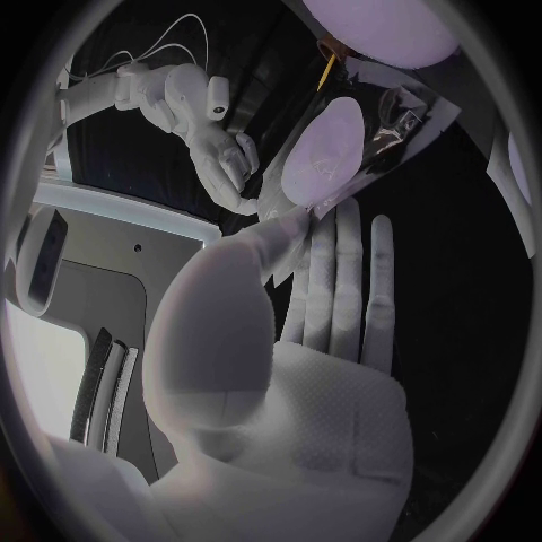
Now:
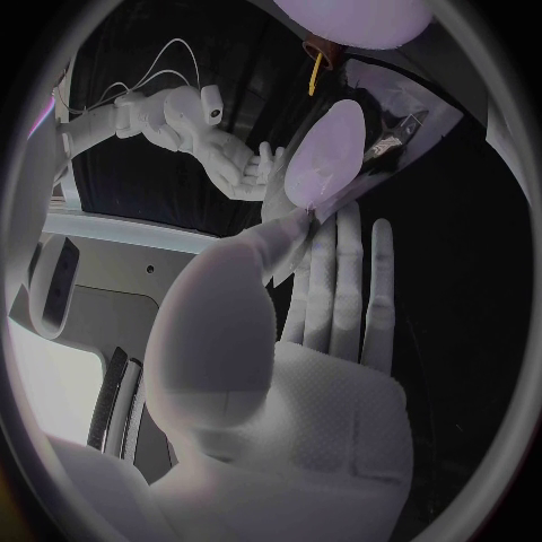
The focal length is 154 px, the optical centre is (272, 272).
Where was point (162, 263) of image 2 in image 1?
[150, 243]
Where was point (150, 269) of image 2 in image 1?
[138, 248]
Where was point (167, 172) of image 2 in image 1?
[162, 150]
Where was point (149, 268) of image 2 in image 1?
[137, 246]
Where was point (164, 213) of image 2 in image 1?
[155, 192]
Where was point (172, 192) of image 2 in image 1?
[165, 171]
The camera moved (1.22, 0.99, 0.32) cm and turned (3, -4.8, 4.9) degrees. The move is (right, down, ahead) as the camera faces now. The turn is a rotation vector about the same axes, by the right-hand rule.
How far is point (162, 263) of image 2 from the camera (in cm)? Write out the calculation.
In image 1: (150, 243)
Lens distortion: too large to triangulate
Estimated depth ≈ 122.2 cm
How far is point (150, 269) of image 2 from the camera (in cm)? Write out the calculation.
In image 1: (138, 248)
Lens distortion: too large to triangulate
Estimated depth ≈ 114.1 cm
